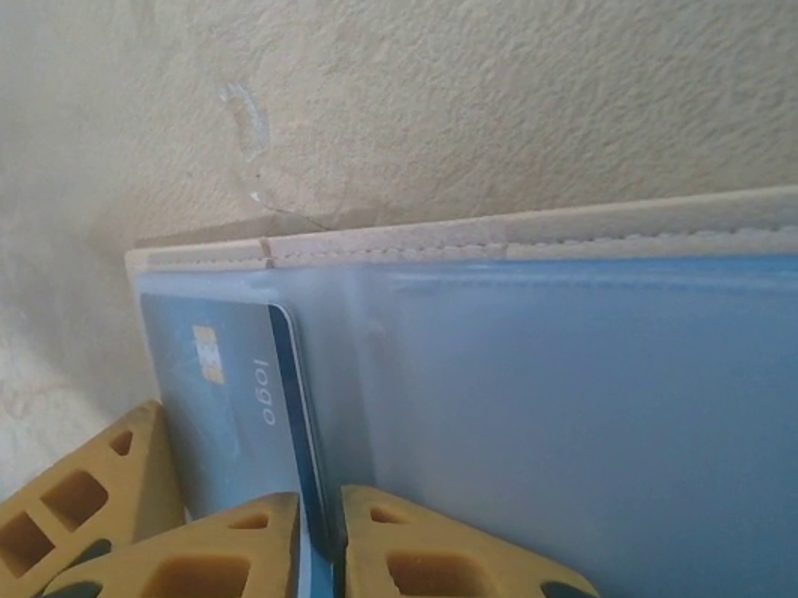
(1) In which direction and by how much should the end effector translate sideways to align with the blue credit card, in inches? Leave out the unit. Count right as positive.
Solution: -0.7
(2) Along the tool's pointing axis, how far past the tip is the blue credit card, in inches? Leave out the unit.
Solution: 1.1
